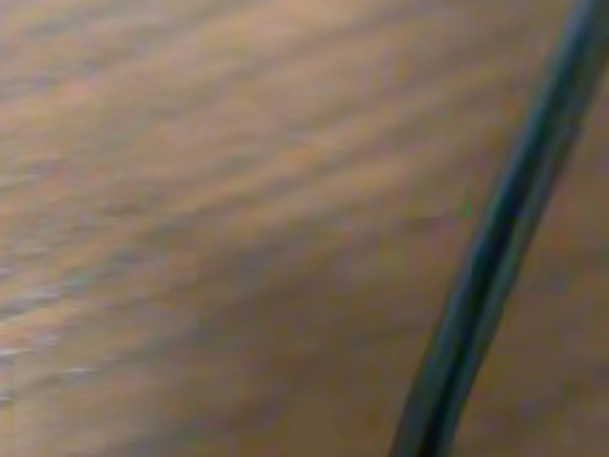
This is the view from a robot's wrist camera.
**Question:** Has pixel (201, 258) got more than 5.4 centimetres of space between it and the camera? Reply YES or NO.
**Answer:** YES

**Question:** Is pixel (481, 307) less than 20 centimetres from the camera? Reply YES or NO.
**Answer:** YES

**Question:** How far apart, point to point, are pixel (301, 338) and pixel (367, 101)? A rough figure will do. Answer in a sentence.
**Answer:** That's roughly 3 centimetres.

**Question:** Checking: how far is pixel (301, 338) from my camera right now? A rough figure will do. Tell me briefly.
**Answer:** Somewhere near 12 centimetres.

